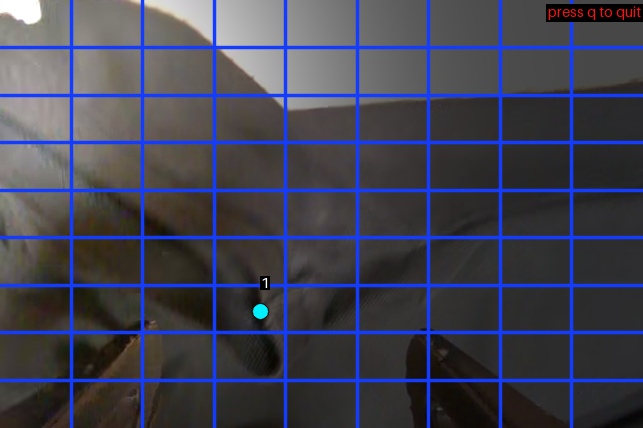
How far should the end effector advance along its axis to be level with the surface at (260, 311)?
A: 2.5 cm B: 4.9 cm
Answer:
B: 4.9 cm
